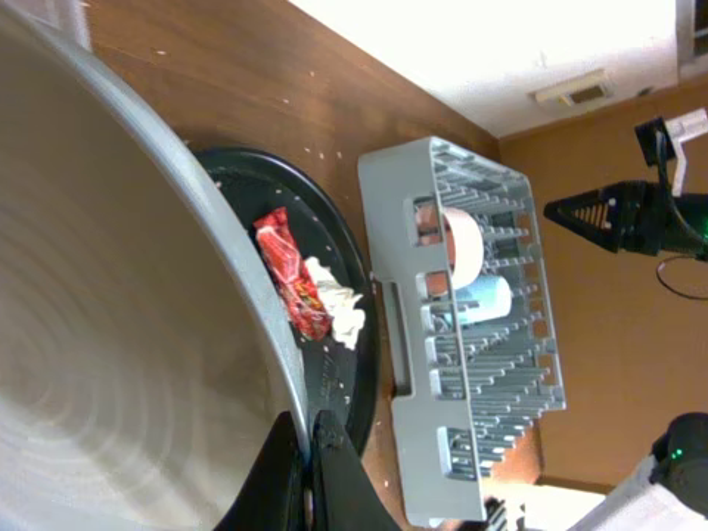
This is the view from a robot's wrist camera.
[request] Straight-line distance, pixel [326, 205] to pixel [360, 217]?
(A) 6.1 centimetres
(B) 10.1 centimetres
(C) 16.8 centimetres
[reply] B
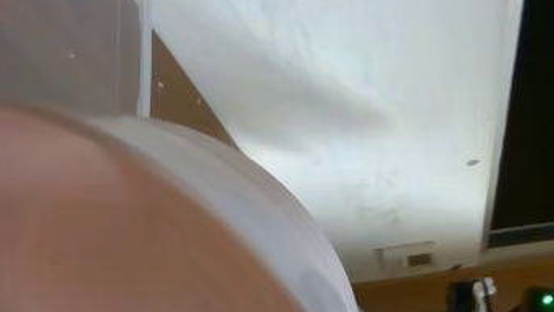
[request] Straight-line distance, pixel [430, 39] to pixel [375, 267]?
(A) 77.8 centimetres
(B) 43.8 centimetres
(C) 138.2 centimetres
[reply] A
